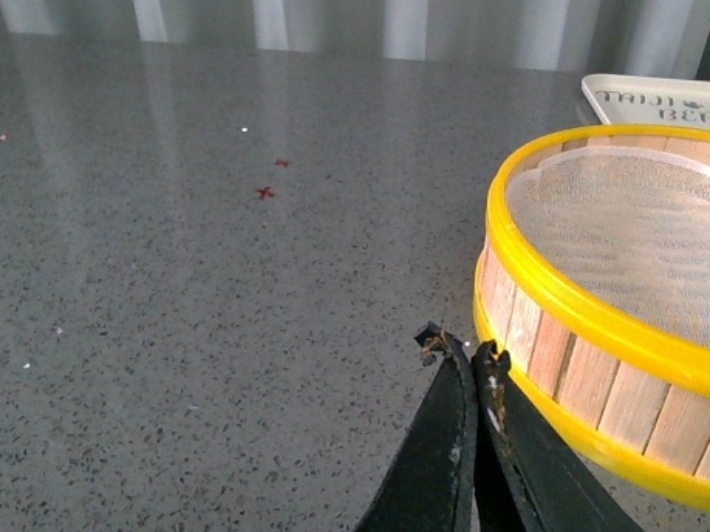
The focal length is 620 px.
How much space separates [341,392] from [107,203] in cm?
22.6

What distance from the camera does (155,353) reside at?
287 millimetres

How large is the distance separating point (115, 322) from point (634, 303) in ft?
0.799

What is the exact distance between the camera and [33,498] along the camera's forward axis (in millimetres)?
225

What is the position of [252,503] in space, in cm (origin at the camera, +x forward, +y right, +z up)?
(22.3, -3.6, -8.3)

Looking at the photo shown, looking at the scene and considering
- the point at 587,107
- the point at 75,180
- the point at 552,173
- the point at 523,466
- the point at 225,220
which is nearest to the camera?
the point at 523,466

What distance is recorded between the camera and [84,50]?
2.335 feet

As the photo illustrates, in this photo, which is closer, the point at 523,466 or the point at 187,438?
the point at 523,466

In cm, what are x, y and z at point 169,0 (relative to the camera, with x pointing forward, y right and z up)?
(69.3, -20.7, 29.7)

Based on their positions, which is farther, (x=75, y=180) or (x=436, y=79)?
(x=436, y=79)

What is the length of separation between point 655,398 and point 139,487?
7.24 inches

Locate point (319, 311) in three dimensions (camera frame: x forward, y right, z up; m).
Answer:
(0.313, -0.017, -0.023)

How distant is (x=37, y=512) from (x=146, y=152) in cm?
30.9

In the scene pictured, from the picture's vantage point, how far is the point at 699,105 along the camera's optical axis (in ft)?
1.974

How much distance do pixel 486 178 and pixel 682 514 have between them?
27.4 centimetres

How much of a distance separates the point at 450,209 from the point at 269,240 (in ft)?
0.394

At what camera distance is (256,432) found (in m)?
0.249

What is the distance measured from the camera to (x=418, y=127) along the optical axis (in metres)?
0.531

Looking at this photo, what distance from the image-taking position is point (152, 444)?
244 millimetres

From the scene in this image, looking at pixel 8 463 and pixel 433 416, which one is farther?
pixel 8 463

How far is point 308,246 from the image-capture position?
36.4 cm

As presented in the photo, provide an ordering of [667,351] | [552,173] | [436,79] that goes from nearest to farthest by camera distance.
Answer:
1. [667,351]
2. [552,173]
3. [436,79]

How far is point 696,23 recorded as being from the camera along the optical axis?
0.624 m
